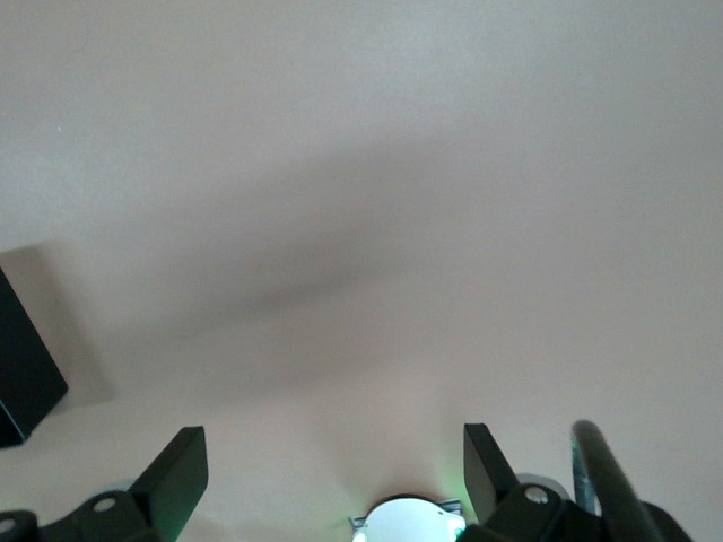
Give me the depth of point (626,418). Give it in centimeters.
64.3 centimeters
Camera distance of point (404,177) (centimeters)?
52.7 centimeters
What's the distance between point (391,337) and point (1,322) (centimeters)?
50.5 centimeters
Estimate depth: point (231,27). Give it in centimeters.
47.4 centimeters
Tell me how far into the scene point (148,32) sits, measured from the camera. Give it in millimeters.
478 millimeters
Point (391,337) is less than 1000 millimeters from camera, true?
yes
